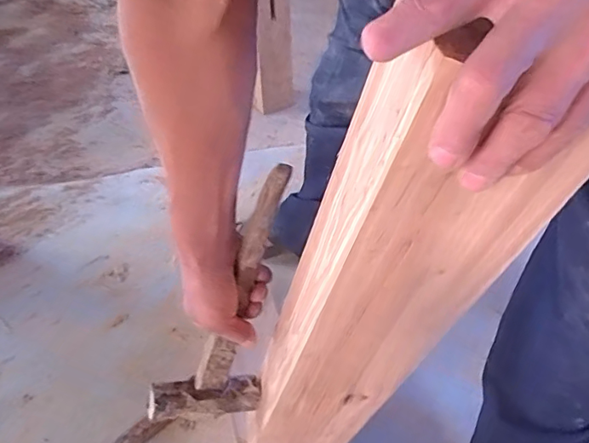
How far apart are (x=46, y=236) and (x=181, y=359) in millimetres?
499

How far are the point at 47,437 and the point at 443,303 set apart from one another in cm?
76.6

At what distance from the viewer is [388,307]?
375 millimetres

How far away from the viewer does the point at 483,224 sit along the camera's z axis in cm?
30.8

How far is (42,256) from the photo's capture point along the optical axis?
1.153m

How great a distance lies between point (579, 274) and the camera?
0.486m

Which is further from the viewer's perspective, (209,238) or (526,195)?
(209,238)

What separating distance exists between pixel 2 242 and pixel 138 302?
0.382 m

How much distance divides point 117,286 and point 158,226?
0.184 meters

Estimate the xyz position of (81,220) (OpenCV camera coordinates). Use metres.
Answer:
(-0.521, -0.003, 1.250)

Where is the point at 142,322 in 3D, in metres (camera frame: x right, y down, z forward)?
(-0.304, 0.202, 1.022)

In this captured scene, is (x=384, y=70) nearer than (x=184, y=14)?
Yes

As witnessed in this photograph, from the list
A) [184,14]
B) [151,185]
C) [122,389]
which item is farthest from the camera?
[151,185]

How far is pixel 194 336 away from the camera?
998mm

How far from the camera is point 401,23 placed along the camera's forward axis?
0.212 meters

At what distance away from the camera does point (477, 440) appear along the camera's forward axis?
2.435 ft

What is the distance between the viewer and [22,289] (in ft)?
3.511

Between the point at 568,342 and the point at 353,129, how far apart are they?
38.9cm

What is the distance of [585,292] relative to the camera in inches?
19.03

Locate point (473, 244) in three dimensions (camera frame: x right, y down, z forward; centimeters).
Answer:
(11.3, 1.5, 32.2)

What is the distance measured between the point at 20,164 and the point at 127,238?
22.91 inches

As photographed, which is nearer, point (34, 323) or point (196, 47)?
point (196, 47)

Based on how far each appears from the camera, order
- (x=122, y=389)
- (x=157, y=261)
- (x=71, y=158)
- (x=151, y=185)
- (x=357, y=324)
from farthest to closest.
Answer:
(x=71, y=158) → (x=151, y=185) → (x=157, y=261) → (x=122, y=389) → (x=357, y=324)
